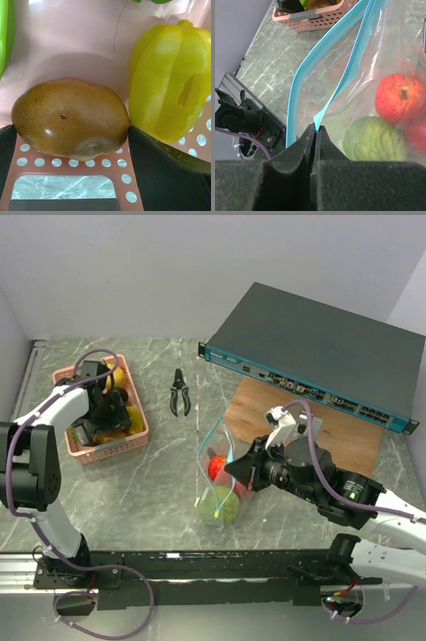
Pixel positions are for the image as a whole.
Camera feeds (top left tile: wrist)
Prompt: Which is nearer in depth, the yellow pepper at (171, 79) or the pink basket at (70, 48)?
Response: Looks like the yellow pepper.

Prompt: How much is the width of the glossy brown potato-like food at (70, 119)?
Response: Close to 5.6 centimetres.

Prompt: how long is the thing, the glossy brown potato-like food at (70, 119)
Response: 8.5 centimetres or so.

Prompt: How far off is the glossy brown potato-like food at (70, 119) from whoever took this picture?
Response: 12.3 centimetres from the camera.

